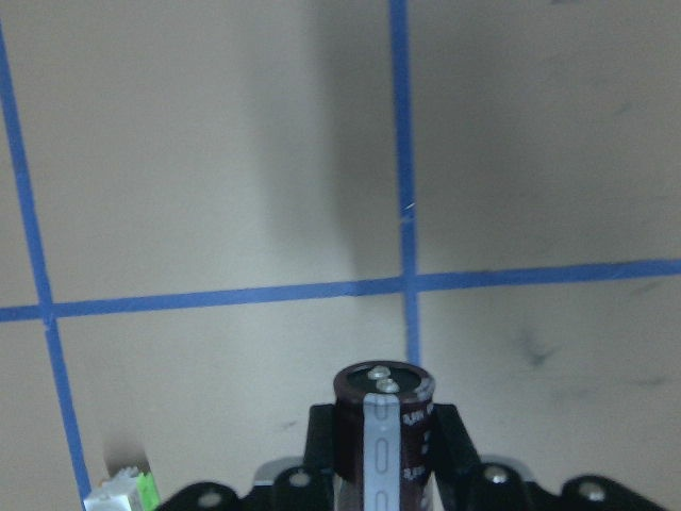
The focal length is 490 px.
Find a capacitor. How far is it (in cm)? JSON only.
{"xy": [384, 398], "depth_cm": 13.7}
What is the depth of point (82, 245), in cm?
30.7
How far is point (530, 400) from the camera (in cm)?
31.3
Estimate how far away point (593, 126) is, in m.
0.280
